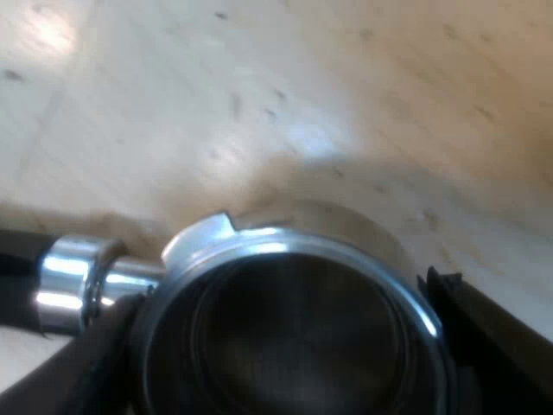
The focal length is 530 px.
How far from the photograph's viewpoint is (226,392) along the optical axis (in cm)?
12.4

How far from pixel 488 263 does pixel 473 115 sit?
0.036 meters

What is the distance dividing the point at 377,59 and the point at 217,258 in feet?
0.194

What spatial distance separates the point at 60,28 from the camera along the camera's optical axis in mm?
131

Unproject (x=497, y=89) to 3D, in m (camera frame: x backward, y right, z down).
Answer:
(-0.116, 0.047, -0.028)

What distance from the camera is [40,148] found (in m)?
0.141

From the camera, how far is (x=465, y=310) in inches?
3.61

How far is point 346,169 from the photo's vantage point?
0.418 feet

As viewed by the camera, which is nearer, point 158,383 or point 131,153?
point 158,383

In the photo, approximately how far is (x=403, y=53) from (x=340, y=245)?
0.050m

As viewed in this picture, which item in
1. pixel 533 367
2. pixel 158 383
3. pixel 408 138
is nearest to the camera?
pixel 533 367

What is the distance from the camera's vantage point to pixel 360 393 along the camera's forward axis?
4.82 inches

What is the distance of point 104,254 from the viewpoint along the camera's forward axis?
129 millimetres

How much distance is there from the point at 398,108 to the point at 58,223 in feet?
0.313

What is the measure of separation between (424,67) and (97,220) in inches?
3.63

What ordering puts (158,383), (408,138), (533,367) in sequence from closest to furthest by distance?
1. (533,367)
2. (158,383)
3. (408,138)

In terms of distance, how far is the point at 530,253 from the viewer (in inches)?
4.94

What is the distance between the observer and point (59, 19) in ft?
0.426

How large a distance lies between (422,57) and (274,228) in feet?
0.176

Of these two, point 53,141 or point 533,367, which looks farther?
point 53,141

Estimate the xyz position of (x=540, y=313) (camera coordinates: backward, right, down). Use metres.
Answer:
(-0.129, 0.062, 0.023)

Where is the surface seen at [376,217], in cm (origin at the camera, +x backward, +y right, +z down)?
(-12.9, 2.3, 0.0)

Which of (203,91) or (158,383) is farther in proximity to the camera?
(203,91)
